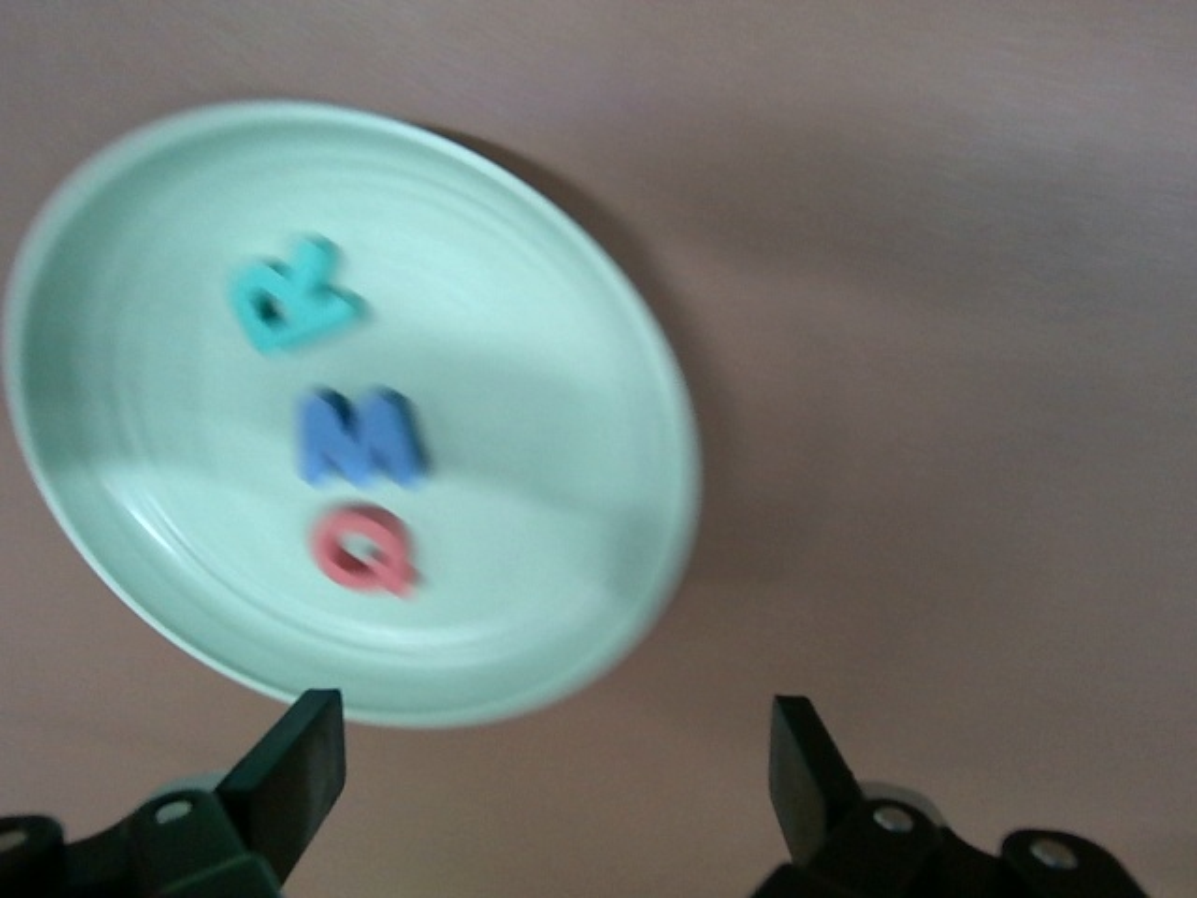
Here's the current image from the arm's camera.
- breadth of the mint green plate seen at (550, 519): 19.8 centimetres
- the mint green plate seen at (550, 519) camera distance: 24.0 centimetres
